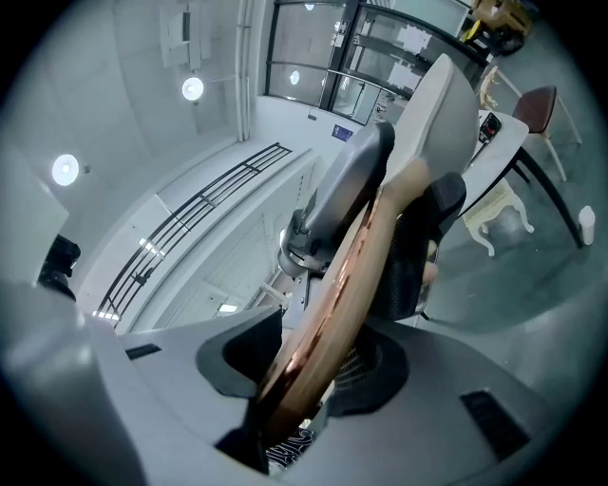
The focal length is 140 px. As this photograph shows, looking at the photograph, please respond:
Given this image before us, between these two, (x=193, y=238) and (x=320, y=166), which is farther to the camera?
(x=320, y=166)

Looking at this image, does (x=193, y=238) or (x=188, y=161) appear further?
(x=188, y=161)

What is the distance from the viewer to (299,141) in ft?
10.293

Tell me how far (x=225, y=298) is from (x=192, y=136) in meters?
4.201

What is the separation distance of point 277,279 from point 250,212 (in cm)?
444.8

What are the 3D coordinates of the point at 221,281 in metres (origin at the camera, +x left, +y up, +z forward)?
(1.796, -0.938, 2.833)

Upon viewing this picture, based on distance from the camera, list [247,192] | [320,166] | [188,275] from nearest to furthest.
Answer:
[188,275] < [247,192] < [320,166]

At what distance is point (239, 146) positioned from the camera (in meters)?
3.263

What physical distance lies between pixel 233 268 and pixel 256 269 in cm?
128.8

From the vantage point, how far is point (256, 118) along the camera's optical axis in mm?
3033

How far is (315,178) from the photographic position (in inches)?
149.53

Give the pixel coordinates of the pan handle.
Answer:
(332, 304)

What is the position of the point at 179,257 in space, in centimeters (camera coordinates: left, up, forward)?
(175.0, -26.7, 163.4)

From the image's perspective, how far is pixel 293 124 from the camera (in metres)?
2.846

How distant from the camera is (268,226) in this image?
3.378m

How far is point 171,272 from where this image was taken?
1.596 m

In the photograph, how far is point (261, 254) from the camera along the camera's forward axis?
4.205m

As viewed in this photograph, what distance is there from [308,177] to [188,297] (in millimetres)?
3851
